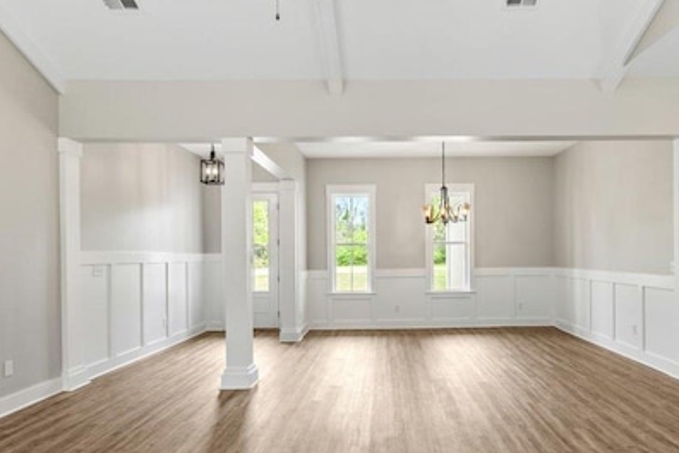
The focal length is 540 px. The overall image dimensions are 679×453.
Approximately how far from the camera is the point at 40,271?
508cm

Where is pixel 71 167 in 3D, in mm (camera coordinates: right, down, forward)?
(-2563, -555, 5518)

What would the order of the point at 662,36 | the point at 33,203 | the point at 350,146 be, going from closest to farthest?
the point at 662,36
the point at 33,203
the point at 350,146

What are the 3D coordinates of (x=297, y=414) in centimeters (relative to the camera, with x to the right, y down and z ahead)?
(-33, 152, 429)

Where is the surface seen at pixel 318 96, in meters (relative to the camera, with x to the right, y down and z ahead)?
(-0.19, -1.25, 5.36)

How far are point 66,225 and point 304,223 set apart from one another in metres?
4.45

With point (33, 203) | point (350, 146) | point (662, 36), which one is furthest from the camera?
point (350, 146)

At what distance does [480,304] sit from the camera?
9356 millimetres

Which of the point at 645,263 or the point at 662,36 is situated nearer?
the point at 662,36

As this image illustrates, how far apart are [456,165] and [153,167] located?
5.01m

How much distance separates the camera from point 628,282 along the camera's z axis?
630 centimetres

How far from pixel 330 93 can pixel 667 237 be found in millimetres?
3869

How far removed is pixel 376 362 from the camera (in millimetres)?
6313

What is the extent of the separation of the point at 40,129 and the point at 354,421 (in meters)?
3.84

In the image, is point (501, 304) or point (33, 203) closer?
point (33, 203)

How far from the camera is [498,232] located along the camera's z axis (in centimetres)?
948

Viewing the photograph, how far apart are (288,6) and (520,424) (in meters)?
3.80

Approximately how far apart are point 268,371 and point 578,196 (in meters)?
5.44

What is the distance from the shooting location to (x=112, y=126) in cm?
548

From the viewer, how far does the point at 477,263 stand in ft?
30.9

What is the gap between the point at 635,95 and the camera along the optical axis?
5.06m

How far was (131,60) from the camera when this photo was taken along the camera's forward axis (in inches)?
208

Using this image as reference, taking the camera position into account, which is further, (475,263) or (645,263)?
(475,263)
